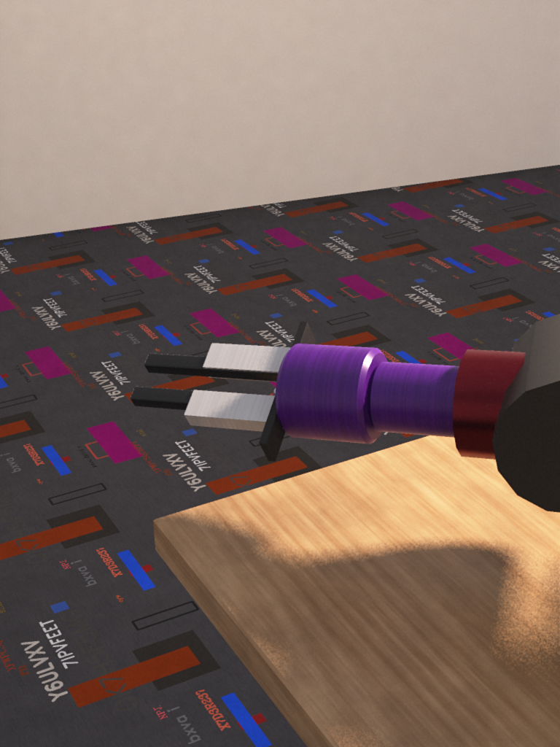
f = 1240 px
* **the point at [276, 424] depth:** 33.6 in
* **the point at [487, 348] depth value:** 105.5 in
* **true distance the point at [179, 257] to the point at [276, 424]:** 94.2 in
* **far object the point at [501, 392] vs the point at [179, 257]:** The point at [179, 257]
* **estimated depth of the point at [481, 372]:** 31.2 in
